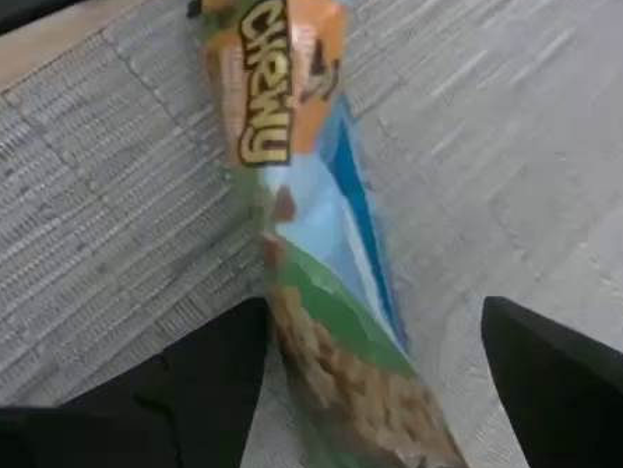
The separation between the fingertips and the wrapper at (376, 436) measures 0.030 meters.
